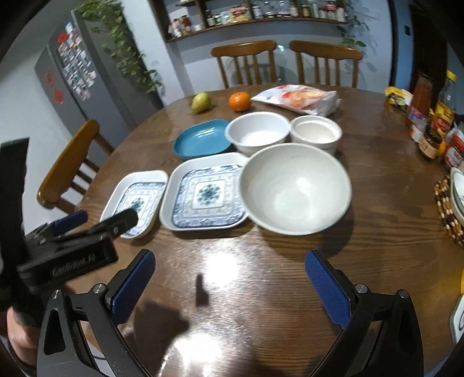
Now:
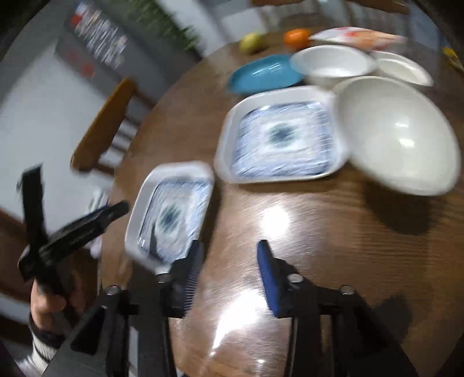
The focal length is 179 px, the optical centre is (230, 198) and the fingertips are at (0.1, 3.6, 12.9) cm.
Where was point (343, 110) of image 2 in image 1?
[249, 177]
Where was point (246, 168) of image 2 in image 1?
[182, 219]
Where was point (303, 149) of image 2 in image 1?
[222, 205]
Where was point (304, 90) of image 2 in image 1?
[229, 156]
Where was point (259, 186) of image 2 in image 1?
[190, 233]
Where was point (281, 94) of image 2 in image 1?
[212, 159]
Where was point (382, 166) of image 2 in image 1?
[273, 217]
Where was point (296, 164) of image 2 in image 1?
[216, 217]
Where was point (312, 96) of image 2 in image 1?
[235, 161]
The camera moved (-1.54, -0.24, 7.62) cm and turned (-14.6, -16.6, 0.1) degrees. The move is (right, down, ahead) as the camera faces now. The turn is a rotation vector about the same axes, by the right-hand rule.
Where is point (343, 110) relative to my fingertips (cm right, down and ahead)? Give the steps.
Match in image 1: (249, 177)
Lens distortion: too large to triangulate
Estimated depth ≈ 12.8 cm
Right of the camera ≈ 10.6 cm
Down from the camera ≈ -8.3 cm
Offset = (right, down, depth) - fingertips = (10.6, -8.3, 12.8) - (0.1, 3.6, 12.9) = (10.5, -11.9, -0.1) cm
Would the fingertips close on that exact spot? no
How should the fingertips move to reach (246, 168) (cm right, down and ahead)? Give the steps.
Match in image 1: (182, 219)
Lens distortion: too large to triangulate
Estimated depth ≈ 21.8 cm
Right of the camera = (x - centre x) * depth / focal length = (246 - 230) * 21.8 / 179 = 1.9 cm
Down from the camera = (y - centre y) * depth / focal length = (168 - 198) * 21.8 / 179 = -3.7 cm
Offset = (right, down, depth) - fingertips = (1.9, -3.7, 21.8) - (0.1, 3.6, 12.9) = (1.8, -7.3, 8.9) cm
Would the fingertips close on that exact spot? no
